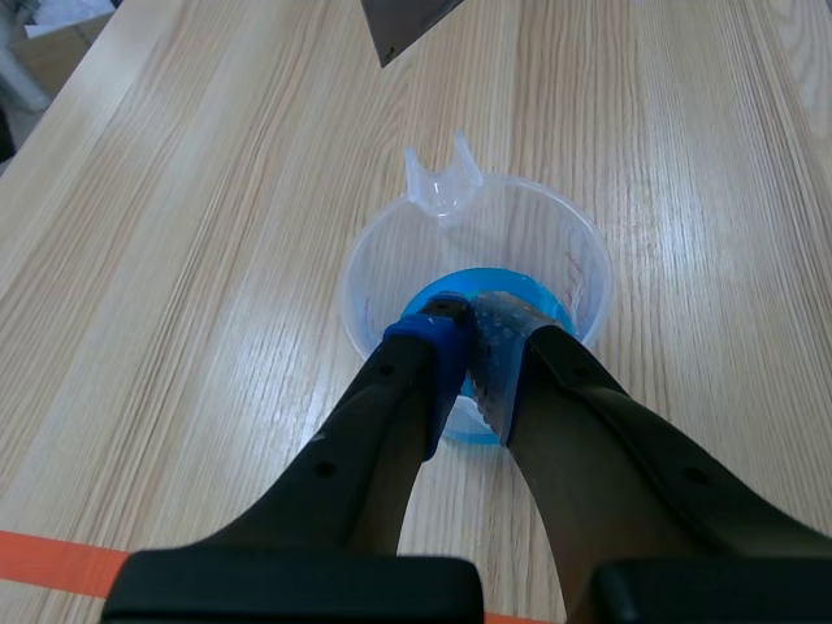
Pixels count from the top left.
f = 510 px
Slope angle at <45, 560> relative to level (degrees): 0
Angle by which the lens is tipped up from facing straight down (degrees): 33
